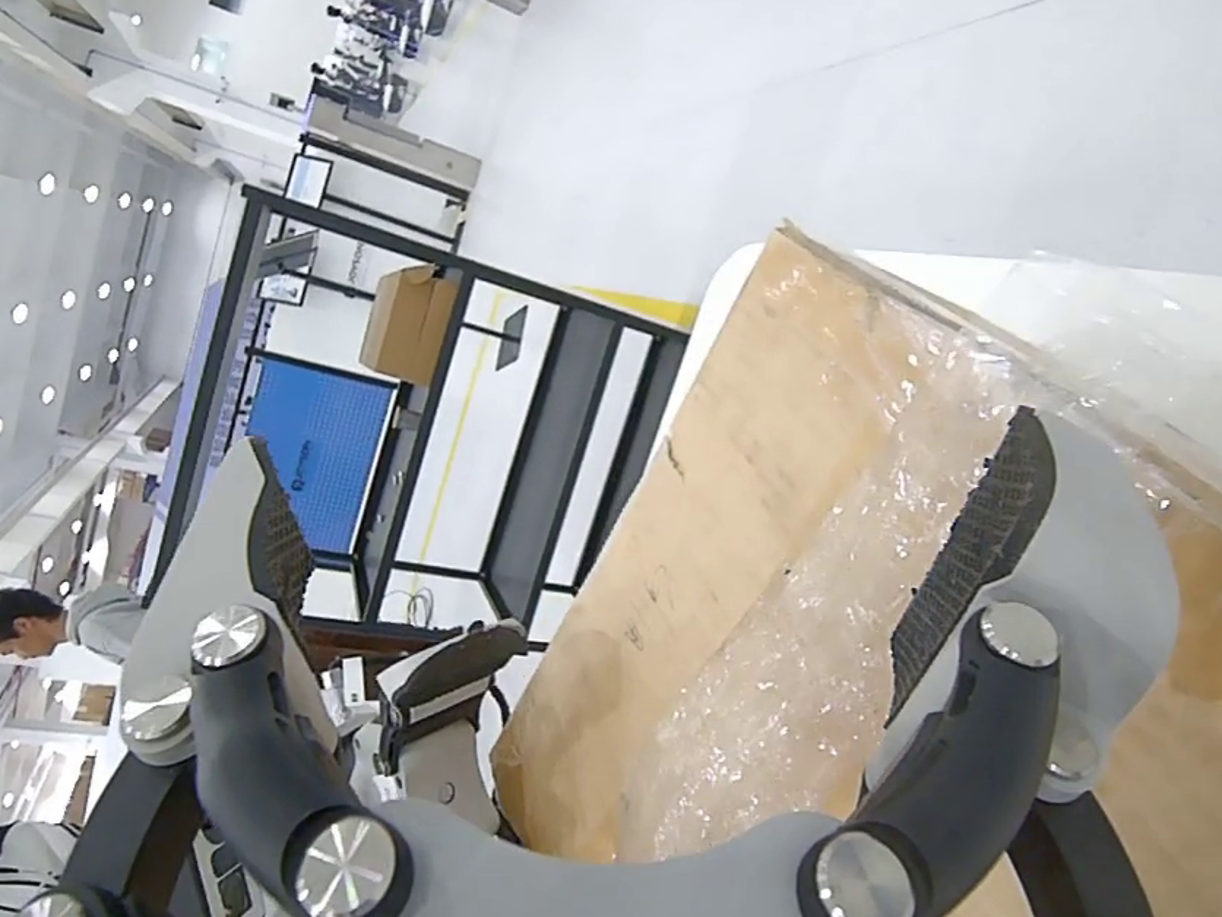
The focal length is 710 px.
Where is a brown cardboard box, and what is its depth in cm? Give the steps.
Position in the image: (414, 304)
Edge pixels: (392, 375), (425, 266)
Size in pixels = √((425 - 392)² + (375 - 266)²) = 114 px
Physical size ≈ 21.4 cm
Distance from the camera = focal length · physical size / size in pixels = 710 · 21.4 / 114 = 133.3 cm
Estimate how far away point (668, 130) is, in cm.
214.9
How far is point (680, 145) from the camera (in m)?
2.060
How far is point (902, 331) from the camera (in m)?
0.182
